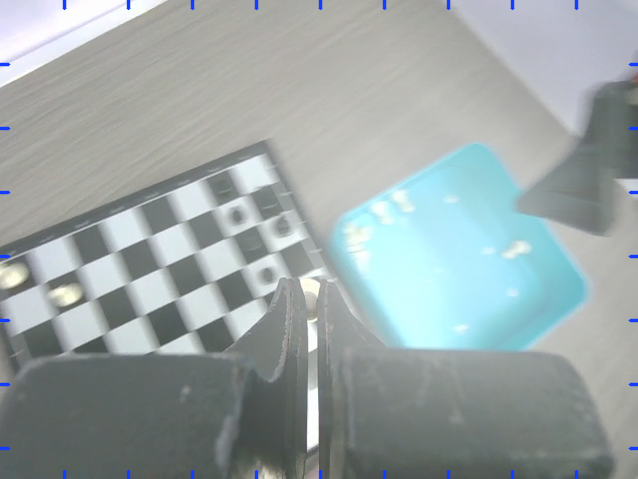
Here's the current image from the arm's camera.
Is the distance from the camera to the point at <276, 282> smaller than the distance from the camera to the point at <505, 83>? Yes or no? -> Yes
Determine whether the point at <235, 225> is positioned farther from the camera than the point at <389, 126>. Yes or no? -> No
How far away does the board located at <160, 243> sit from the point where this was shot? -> ~35.5 centimeters
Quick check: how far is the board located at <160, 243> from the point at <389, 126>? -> ~27.1 centimeters
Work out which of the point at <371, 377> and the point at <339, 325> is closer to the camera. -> The point at <371, 377>
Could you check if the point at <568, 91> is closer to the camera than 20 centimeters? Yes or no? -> No
